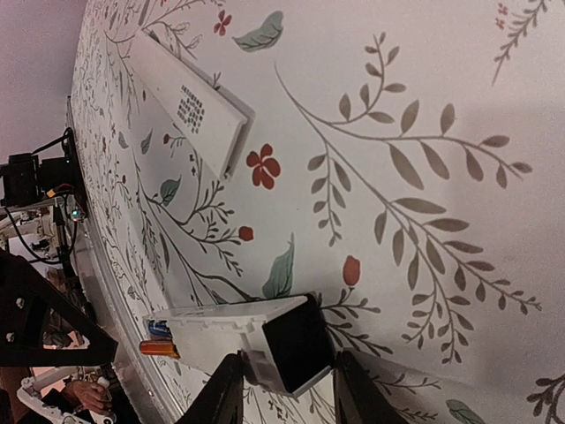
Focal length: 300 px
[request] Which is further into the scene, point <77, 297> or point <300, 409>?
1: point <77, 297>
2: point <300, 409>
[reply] 1
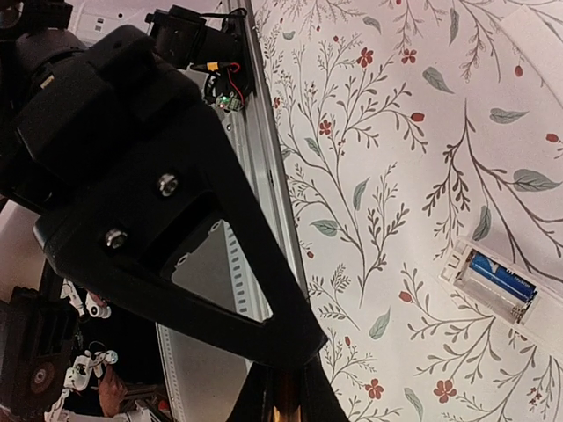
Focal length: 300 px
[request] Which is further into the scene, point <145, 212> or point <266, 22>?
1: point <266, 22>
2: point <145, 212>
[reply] 1
